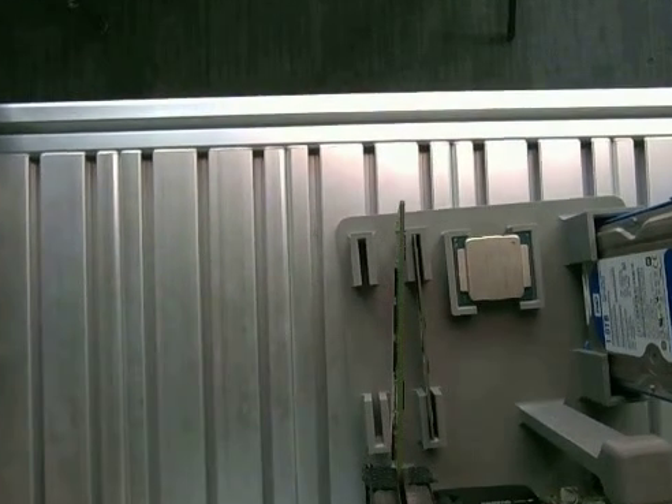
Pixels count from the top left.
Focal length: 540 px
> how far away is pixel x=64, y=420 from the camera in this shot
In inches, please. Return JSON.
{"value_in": 15.0}
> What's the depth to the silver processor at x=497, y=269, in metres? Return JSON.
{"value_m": 0.359}
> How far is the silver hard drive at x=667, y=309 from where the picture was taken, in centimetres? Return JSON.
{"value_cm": 26.4}
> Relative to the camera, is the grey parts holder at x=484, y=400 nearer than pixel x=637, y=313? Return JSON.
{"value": false}
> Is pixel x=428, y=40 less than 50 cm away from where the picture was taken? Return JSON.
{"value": false}
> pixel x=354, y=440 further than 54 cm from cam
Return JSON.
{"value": false}
